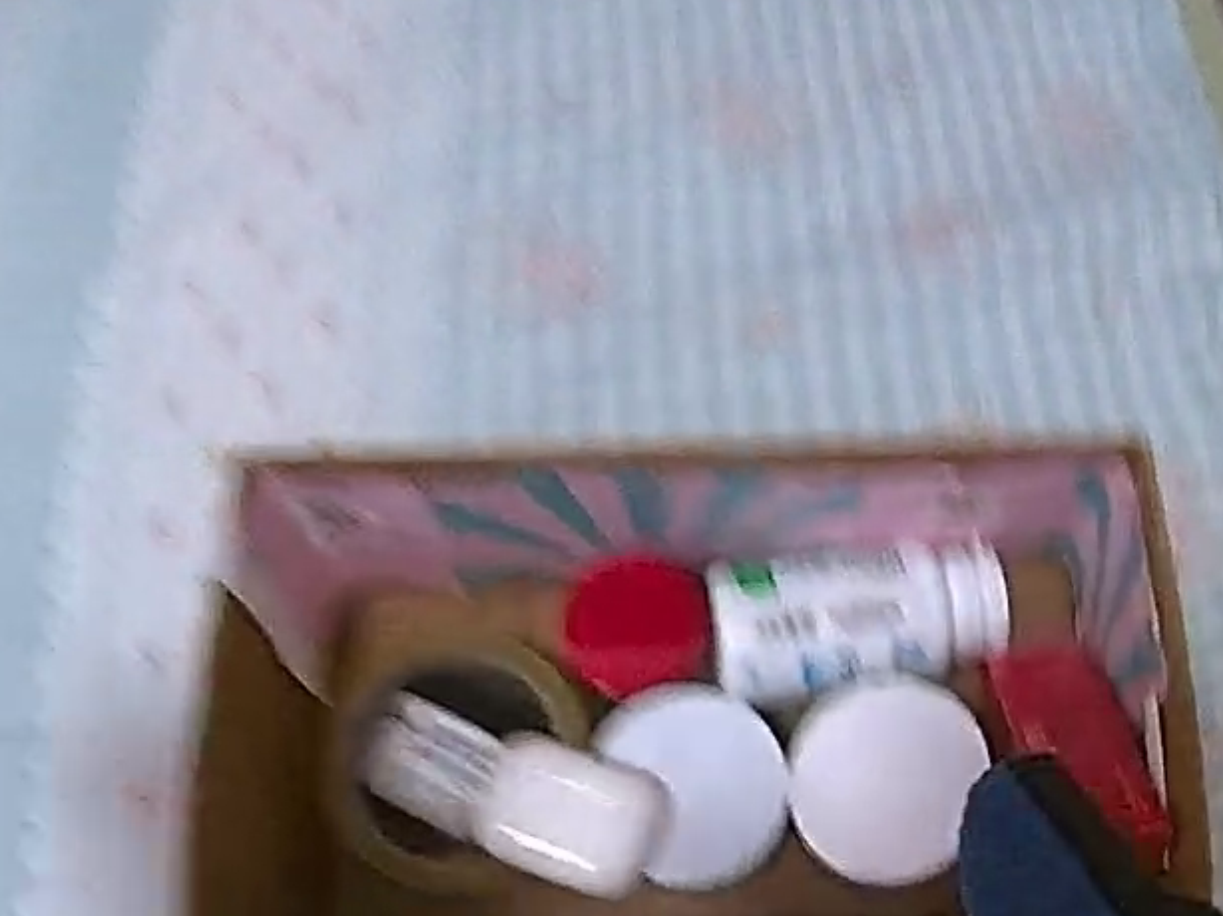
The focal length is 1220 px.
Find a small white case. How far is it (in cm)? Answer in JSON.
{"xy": [580, 813], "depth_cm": 37.0}
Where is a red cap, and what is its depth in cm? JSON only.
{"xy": [628, 624], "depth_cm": 40.8}
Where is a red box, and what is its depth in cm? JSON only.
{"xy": [1076, 721], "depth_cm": 34.0}
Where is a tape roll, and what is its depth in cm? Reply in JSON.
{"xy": [542, 676], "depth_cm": 40.7}
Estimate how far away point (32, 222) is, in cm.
59.6
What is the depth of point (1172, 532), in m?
0.414
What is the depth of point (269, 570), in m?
0.413
